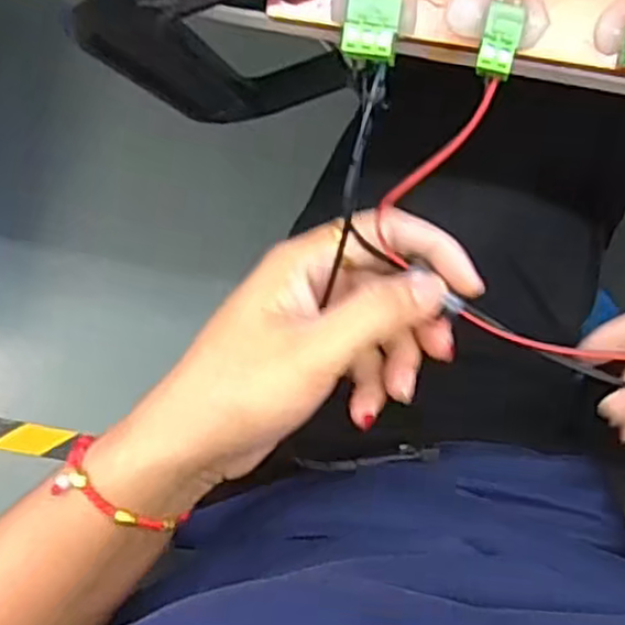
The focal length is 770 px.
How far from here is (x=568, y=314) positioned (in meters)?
0.41

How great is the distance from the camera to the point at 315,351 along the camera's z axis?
0.937 feet

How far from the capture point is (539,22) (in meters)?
0.25

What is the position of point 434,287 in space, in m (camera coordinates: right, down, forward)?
(0.049, -0.010, 0.303)

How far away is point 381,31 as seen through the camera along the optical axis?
0.809ft

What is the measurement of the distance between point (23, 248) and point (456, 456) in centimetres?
85.3

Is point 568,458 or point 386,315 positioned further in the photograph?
point 568,458

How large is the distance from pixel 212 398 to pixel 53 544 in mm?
87

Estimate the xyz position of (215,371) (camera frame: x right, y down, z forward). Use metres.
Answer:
(-0.036, 0.022, 0.295)

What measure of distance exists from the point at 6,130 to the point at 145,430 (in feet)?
2.88

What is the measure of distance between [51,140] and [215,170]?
0.732 feet

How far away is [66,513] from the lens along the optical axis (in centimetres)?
30.9

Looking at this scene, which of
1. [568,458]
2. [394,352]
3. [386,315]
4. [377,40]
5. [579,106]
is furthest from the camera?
[579,106]

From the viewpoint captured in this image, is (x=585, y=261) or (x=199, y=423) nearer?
(x=199, y=423)

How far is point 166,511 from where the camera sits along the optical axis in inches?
12.62

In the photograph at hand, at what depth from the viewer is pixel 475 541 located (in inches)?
12.51

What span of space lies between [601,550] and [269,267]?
0.20 m

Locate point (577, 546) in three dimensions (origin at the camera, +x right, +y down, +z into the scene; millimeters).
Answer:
(125, 110, 347)

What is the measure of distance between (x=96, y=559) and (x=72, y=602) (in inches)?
0.91

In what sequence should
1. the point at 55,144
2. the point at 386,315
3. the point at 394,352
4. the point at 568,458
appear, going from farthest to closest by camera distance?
1. the point at 55,144
2. the point at 568,458
3. the point at 394,352
4. the point at 386,315

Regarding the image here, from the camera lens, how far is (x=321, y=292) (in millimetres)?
304

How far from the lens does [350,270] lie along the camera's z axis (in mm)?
321

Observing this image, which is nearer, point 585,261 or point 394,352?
point 394,352
